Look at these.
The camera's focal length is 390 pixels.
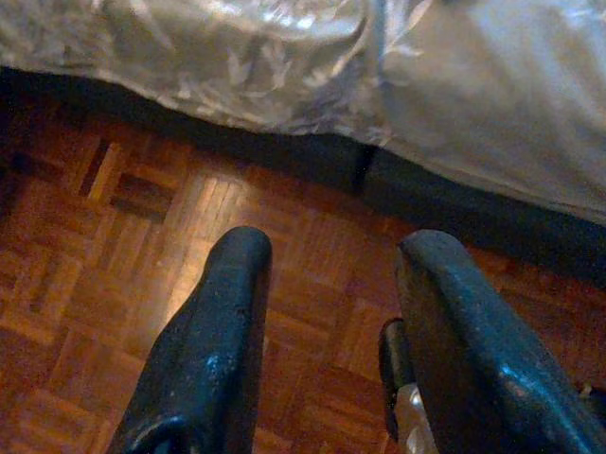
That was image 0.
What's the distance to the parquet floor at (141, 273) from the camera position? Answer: 72 centimeters
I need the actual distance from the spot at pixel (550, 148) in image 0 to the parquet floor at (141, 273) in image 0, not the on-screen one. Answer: 68 centimeters
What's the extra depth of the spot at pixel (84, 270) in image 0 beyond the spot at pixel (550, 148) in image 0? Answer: 47 centimeters
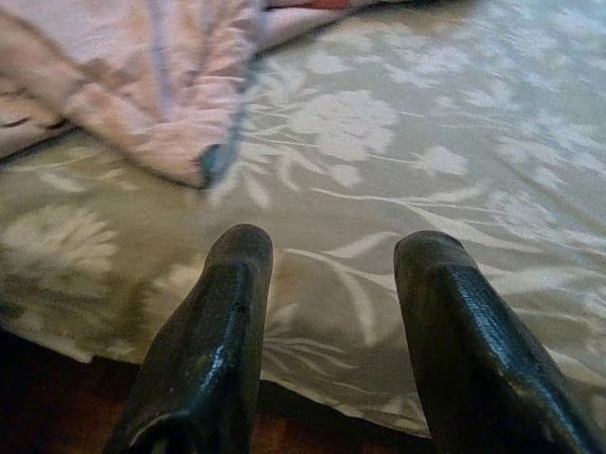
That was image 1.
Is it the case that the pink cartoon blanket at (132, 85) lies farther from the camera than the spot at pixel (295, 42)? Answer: nope
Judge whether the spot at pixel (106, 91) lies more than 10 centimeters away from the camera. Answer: yep
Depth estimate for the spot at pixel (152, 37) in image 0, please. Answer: 32 centimeters
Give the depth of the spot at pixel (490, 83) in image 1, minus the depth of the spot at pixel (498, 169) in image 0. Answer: 6 centimeters
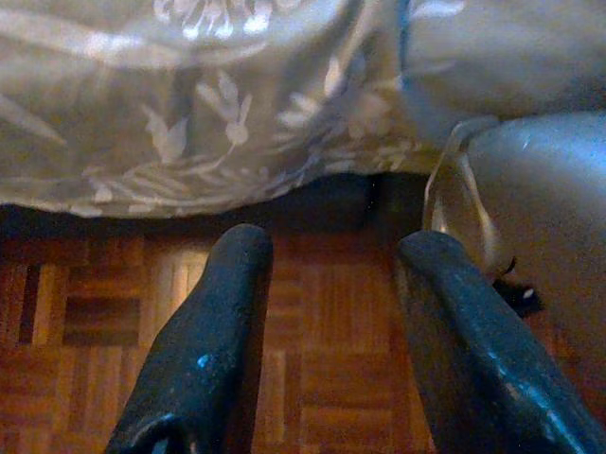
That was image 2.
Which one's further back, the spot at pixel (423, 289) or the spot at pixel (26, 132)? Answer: the spot at pixel (26, 132)
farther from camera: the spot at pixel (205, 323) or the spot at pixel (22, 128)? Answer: the spot at pixel (22, 128)
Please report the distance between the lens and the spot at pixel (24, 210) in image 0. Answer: 78 centimeters
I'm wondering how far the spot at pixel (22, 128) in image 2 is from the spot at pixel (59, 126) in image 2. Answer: 2 centimeters
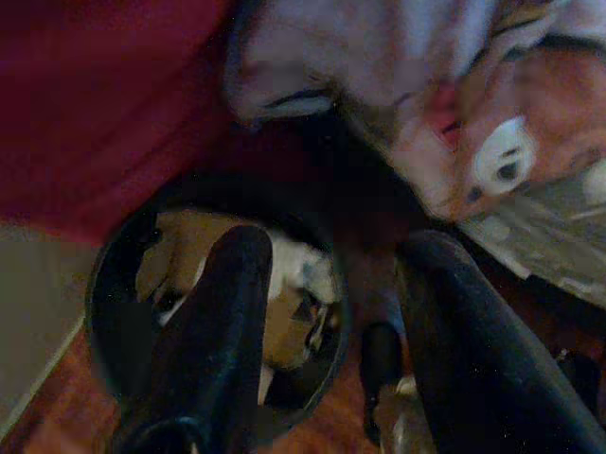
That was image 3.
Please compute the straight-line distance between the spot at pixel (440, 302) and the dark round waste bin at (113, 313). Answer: 39 centimeters
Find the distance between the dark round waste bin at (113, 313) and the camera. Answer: 39 centimeters
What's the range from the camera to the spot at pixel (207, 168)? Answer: 39 centimeters
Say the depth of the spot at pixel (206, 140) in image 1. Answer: 27 centimeters
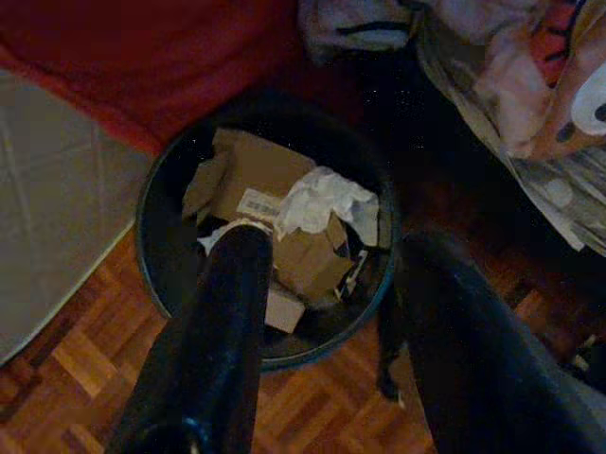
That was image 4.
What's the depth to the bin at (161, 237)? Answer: 41 centimeters
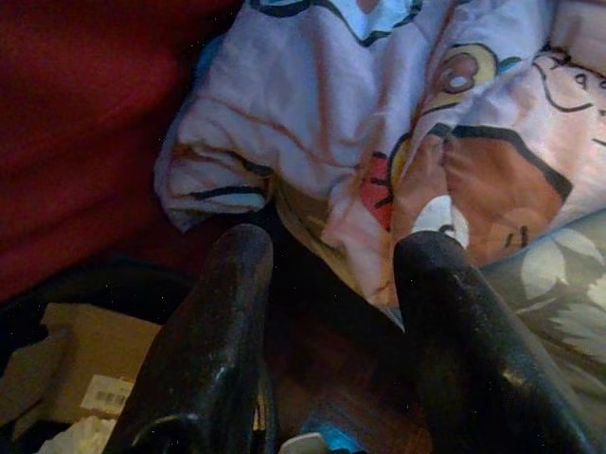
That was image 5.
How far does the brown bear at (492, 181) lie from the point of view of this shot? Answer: 21 centimeters
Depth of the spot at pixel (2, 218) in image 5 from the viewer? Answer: 23 centimeters
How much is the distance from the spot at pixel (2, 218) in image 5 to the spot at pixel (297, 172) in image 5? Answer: 19 centimeters
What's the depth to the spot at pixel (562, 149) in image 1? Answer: 32 centimeters
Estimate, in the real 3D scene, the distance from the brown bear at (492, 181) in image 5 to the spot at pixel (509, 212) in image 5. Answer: 2 centimeters
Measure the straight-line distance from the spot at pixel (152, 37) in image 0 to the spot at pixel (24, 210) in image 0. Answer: 66 centimeters
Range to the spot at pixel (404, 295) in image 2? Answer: 10 centimeters
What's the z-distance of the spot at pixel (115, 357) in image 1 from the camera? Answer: 35 centimeters
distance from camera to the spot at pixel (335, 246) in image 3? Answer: 36 centimeters
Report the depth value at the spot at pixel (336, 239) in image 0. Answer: 68 centimeters
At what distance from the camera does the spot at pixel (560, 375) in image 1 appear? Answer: 6 centimeters
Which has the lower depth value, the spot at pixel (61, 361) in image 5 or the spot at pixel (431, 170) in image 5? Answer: the spot at pixel (431, 170) in image 5
